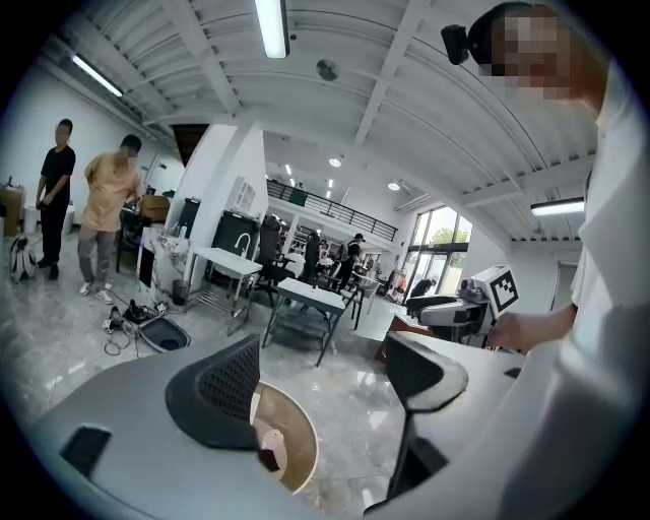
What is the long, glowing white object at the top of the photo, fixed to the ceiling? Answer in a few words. a ceiling light
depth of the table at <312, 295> 1.61 m
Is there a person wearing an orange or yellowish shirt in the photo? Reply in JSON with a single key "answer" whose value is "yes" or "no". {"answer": "yes"}
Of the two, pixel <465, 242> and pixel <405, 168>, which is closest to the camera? Pixel <405, 168>
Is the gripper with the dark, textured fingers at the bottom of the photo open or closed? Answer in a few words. It is open
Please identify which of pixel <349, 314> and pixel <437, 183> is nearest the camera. Pixel <437, 183>
